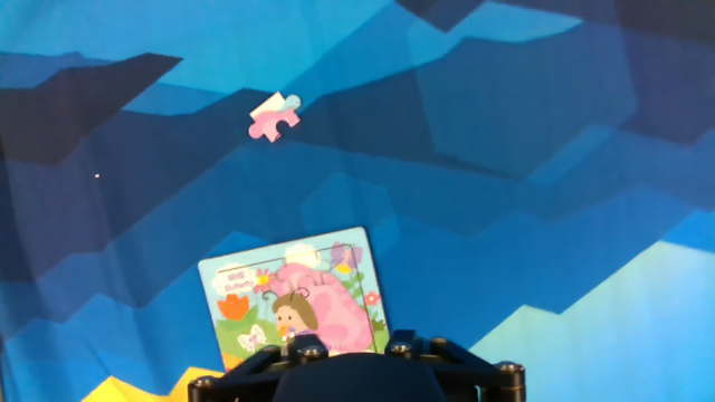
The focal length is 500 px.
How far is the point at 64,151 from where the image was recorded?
0.441 metres

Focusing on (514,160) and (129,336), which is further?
(129,336)

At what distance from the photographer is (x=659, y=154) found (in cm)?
42.5

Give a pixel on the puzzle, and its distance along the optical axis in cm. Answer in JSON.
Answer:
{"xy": [297, 296], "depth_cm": 44.7}

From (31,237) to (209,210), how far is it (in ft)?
0.534

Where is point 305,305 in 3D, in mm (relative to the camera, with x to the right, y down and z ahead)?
(-50, 86, 447)

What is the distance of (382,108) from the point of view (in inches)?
16.84

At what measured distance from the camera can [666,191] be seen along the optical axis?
1.406 ft

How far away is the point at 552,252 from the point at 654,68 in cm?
17.3

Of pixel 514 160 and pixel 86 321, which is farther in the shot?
pixel 86 321

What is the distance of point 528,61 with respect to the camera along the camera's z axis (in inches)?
16.53

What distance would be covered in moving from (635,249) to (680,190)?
0.204 ft

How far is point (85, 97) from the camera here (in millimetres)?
434

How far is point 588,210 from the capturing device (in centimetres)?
43.3

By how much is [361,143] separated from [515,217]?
0.147 metres

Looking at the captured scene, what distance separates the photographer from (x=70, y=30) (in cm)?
42.8

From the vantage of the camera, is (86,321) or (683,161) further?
(86,321)

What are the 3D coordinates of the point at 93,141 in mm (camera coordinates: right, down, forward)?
(-233, -58, 439)
